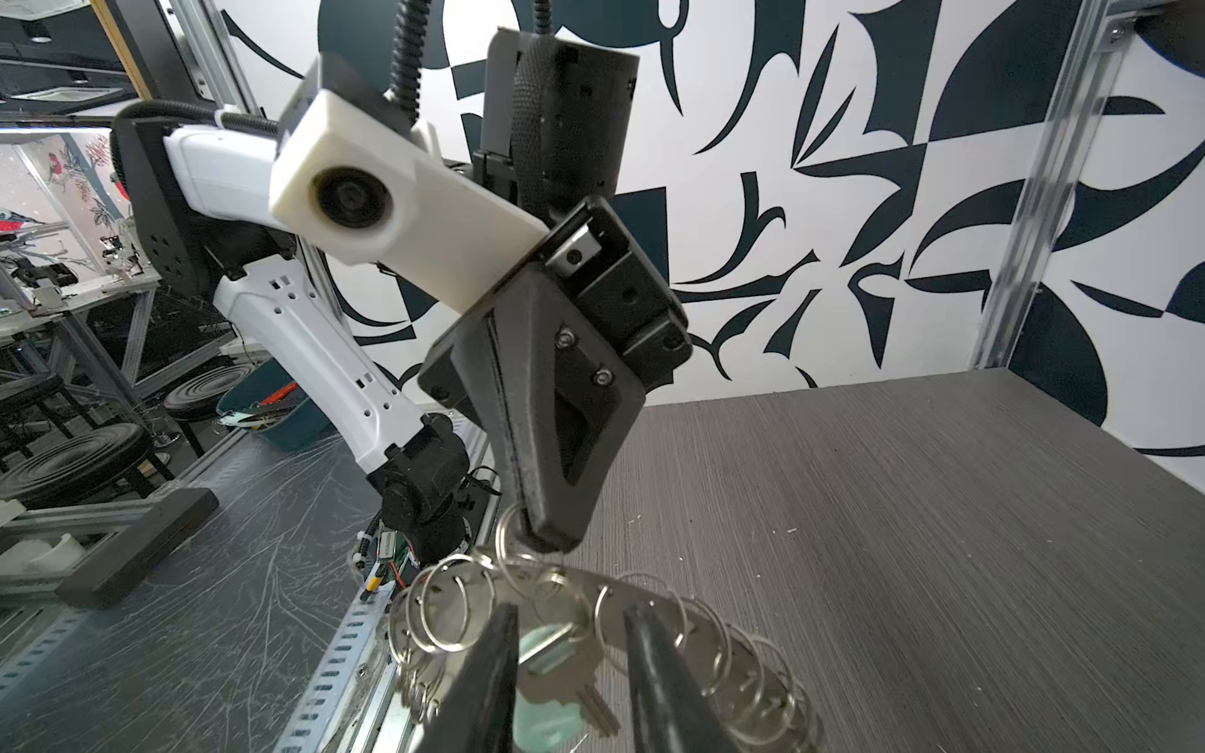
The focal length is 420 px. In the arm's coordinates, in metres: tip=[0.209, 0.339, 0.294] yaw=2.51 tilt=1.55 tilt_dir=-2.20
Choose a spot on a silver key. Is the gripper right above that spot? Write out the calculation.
Silver key: pixel (558, 667)
Spot straight below the gripper: (588, 709)
Offset right in the image: about -0.007 m
Offset up in the image: about 0.006 m
Image right, in the arm's axes = (cos(yaw), sin(yaw)) = (cos(2.51), sin(2.51)) = (-0.807, 0.590)
Image up, in the arm's axes = (-sin(yaw), cos(yaw)) = (-0.590, -0.807)
Move = offset right * image right + offset up * image up = -0.007 * (-0.807, 0.590) + 0.006 * (-0.590, -0.807) = (0.002, -0.009) m
Target = tip + move = (0.209, 0.339) + (0.002, -0.009) = (0.211, 0.330) m
Length of the move = sqrt(0.002^2 + (-0.009)^2) = 0.009 m
Lined up (within 0.02 m)? 0.009 < 0.02, so yes
